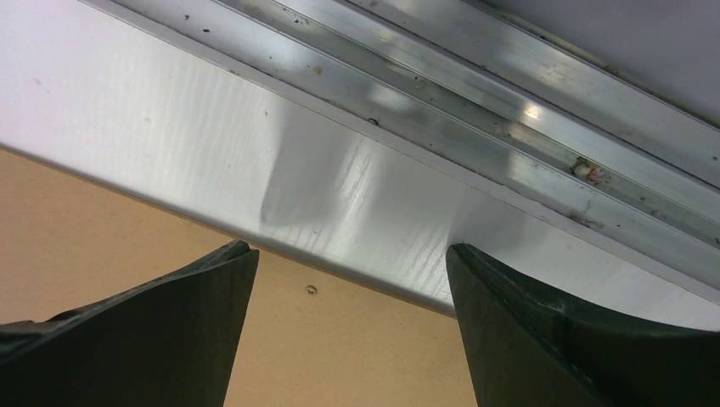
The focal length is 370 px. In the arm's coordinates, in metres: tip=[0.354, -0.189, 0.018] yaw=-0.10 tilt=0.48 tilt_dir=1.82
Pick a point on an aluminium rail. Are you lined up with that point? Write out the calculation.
Aluminium rail: pixel (526, 102)
Spot straight below the gripper: (353, 237)
Error right in the image ≈ 0.062 m
Error up in the image ≈ 0.057 m
Image right, in the arm's axes = (cos(yaw), sin(yaw)) = (cos(-0.10), sin(-0.10)) = (0.995, -0.100)
Image up, in the arm's axes = (-sin(yaw), cos(yaw)) = (0.100, 0.995)
Move = error right × image right + error up × image up = 0.062 × (0.995, -0.100) + 0.057 × (0.100, 0.995) = (0.067, 0.051) m
Goal = tip + move = (0.354, -0.189) + (0.067, 0.051) = (0.421, -0.138) m
Length of the move = √(0.067² + 0.051²) = 0.084 m
Lined up (within 0.02 m)? 0.084 ≥ 0.02, so no
